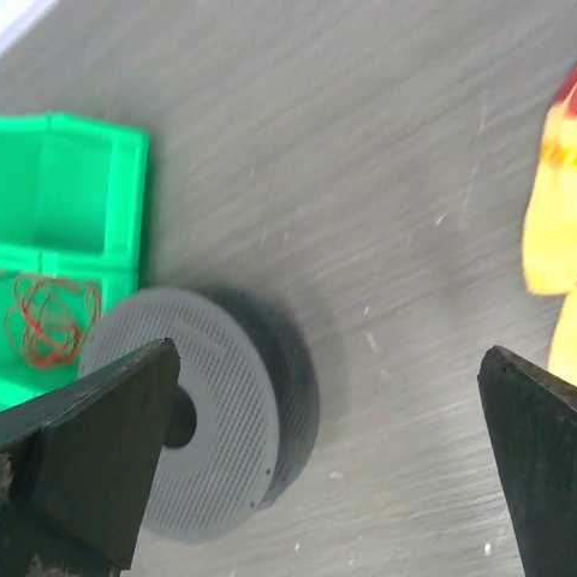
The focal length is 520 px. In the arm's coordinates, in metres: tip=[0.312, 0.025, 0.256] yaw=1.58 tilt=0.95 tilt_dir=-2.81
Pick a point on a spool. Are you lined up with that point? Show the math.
Spool: pixel (192, 415)
Going straight down, the gripper lands at: (469, 322)
Offset right in the image ≈ -0.197 m
Offset up in the image ≈ -0.071 m
Image right, in the arm's axes = (cos(yaw), sin(yaw)) = (cos(1.58), sin(1.58)) = (-0.009, 1.000)
Image up, in the arm's axes = (-sin(yaw), cos(yaw)) = (-1.000, -0.009)
Move = offset right * image right + offset up * image up = -0.197 * (-0.009, 1.000) + (-0.071) * (-1.000, -0.009) = (0.073, -0.196) m
Goal = tip + move = (0.312, 0.025) + (0.073, -0.196) = (0.385, -0.171) m
Distance to move = sqrt(0.073^2 + (-0.196)^2) = 0.209 m
Lined up (within 0.02 m)? 0.209 >= 0.02, so no
